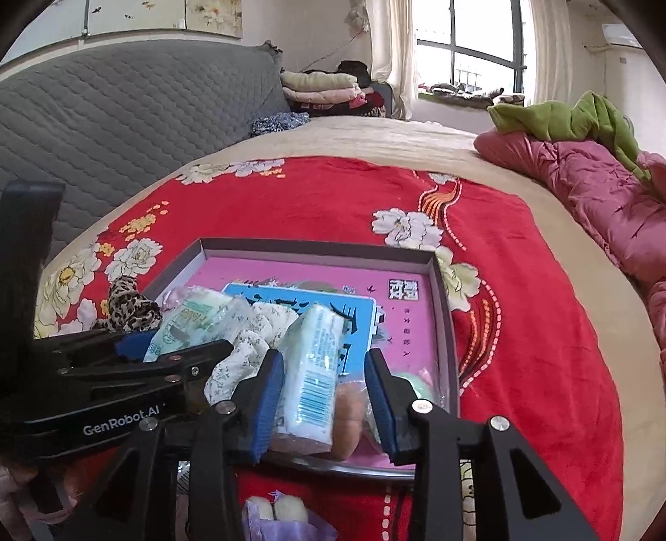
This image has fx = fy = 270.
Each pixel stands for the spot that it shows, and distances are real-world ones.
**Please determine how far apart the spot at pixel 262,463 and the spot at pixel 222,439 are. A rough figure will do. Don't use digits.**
eleven centimetres

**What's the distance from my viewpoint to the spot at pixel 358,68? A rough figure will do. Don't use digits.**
one hundred ninety-six centimetres

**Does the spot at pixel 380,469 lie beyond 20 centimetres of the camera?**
no

